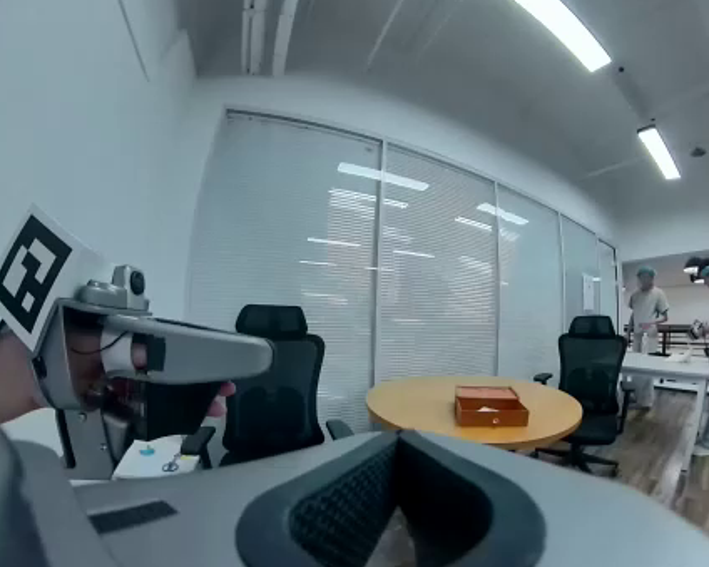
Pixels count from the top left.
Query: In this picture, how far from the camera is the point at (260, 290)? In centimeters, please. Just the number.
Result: 144.9
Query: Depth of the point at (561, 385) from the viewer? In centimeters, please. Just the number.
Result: 142.4
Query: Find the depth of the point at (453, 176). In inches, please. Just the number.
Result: 76.3
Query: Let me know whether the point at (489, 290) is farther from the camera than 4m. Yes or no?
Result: No.
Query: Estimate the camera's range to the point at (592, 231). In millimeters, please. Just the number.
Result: 2596
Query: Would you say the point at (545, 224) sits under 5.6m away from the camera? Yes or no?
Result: Yes.
